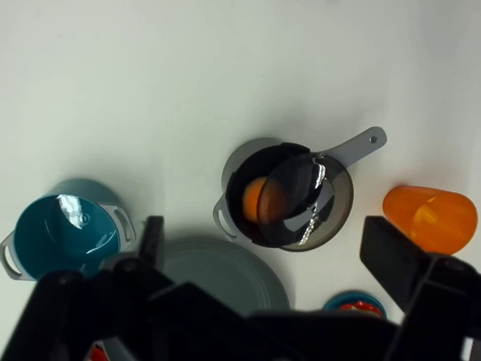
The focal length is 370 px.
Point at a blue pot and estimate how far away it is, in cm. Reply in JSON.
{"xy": [74, 227], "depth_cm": 48.1}
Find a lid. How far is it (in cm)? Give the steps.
Location: (305, 198)
Edges: (279, 246), (330, 157)
Apparent size = √((330 − 279)² + (246 − 157)²) = 103 px
Real size ≈ 11.1 cm
Distance from the camera = focal length × real size ÷ apparent size = 370 × 11.1 ÷ 103 = 39.9 cm
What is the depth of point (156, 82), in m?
0.434
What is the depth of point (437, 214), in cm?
40.9
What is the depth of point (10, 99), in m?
0.434
